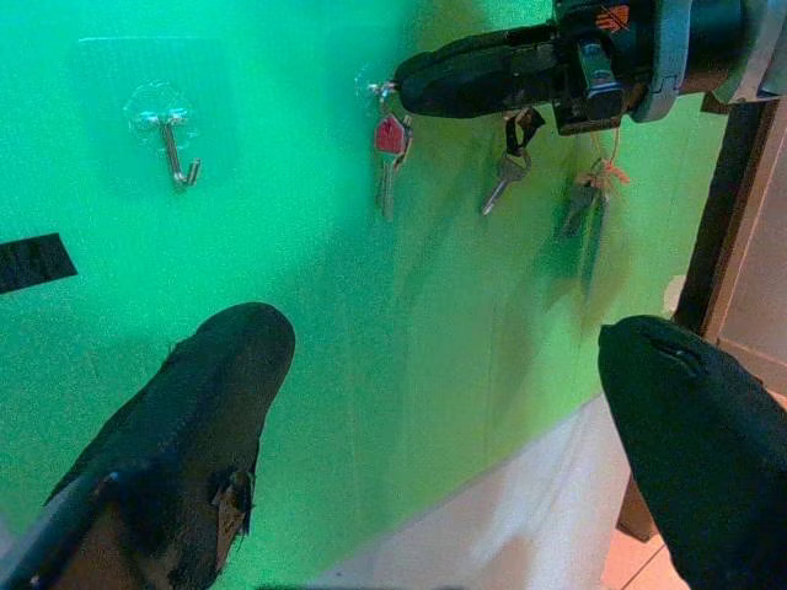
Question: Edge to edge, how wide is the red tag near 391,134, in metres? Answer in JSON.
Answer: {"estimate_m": 0.015}

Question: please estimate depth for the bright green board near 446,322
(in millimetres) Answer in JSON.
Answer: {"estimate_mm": 324}

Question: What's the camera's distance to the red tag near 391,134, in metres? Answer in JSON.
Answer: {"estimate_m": 0.240}

